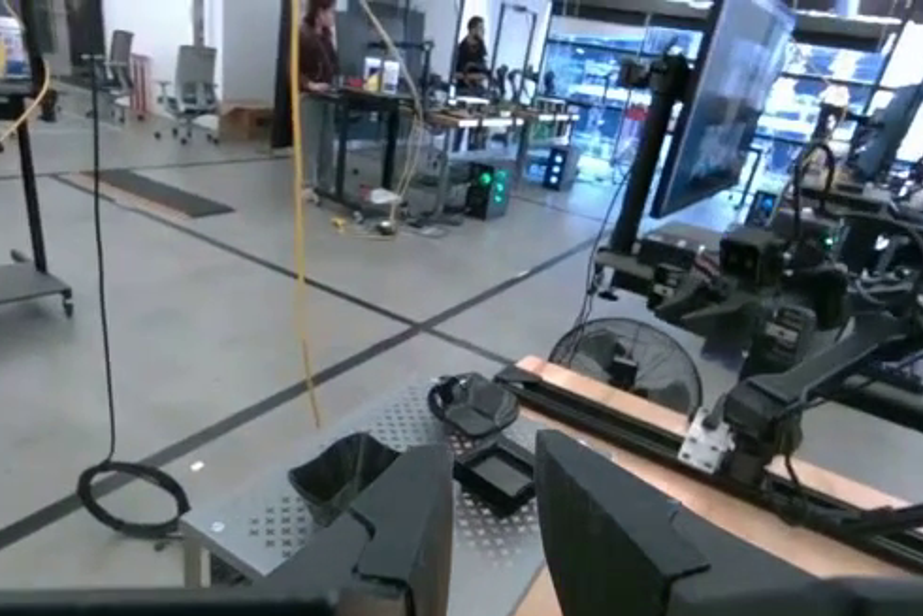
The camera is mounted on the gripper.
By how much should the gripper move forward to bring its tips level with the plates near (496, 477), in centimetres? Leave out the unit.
33.9

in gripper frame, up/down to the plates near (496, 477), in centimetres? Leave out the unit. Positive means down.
+21.9

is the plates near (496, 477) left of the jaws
Nope

